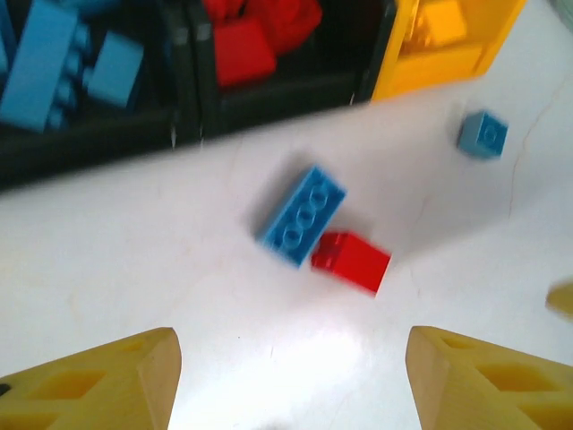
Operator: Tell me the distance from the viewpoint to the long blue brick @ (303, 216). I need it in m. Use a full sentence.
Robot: The long blue brick @ (303, 216) has a depth from the camera of 0.238 m.
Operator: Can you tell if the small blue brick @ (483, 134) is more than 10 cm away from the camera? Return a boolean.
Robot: True
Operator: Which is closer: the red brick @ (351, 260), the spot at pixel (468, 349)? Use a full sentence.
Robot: The nearer to the camera, of the red brick @ (351, 260) and the spot at pixel (468, 349), is the spot at pixel (468, 349).
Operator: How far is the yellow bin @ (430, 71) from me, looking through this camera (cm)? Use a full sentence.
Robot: Measured from the camera, the yellow bin @ (430, 71) is 25.5 cm away.
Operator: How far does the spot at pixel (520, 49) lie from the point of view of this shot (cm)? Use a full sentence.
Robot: Along the camera's viewing axis, the spot at pixel (520, 49) is 35.1 cm out.
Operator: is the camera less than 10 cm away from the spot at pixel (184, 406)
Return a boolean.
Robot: False
